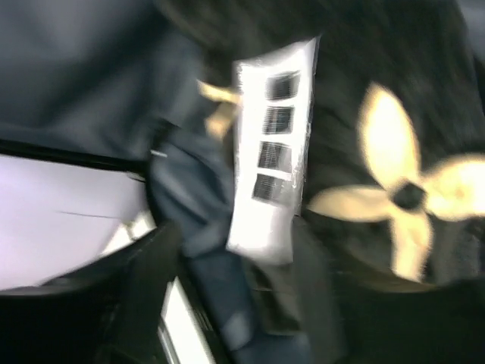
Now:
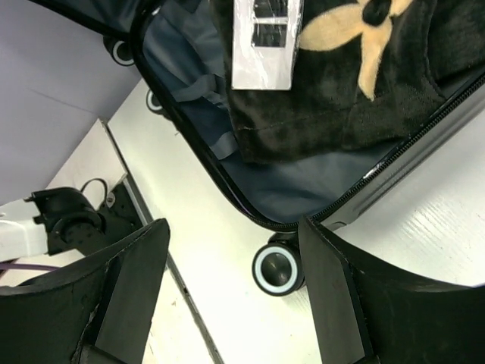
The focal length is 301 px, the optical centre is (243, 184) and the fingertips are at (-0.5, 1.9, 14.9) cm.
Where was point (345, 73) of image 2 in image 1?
[376, 254]
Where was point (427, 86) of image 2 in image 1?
out of view
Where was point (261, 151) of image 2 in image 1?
[285, 320]
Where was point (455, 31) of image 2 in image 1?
out of view
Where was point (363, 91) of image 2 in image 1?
[404, 278]
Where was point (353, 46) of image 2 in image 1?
[383, 230]
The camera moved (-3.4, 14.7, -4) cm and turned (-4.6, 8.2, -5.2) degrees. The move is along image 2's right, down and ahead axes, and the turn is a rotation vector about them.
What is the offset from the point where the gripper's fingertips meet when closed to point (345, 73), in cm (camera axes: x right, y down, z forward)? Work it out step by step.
Same point in image 1: (376, 254)
Lens distortion: small
Without the rotation = (376, 254) rotated by (4.6, -8.2, 5.2) degrees = (320, 235)
Disparity in y = 235 − 73 = 162 px
Pixels from centre = 235 − 184 = 51 px
Depth = (focal length × move down − pixels from centre × move ahead) / disparity = (301 × 14.7 − 51 × (-4)) / 162 = (4424.7 − (-204)) / 162 = 4628.7 / 162 = 28.6 cm
Right of the camera ≈ 9.8 cm
Down from the camera ≈ -10.6 cm
Offset = (right, down, depth) − fingertips = (9.8, -10.6, 28.6) − (-0.5, 1.9, 14.9) = (10.3, -12.5, 13.7) cm
Would the fingertips close on that exact spot? no
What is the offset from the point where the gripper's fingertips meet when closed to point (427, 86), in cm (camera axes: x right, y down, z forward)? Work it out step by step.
Same point in image 1: out of view, so can't triangulate
Depth ≈ 21.8 cm
Right of the camera ≈ 13.5 cm
Down from the camera ≈ -7.2 cm
Offset = (right, down, depth) − fingertips = (13.5, -7.2, 21.8) − (-0.5, 1.9, 14.9) = (14.0, -9.1, 6.9) cm
Would the fingertips close on that exact spot? no
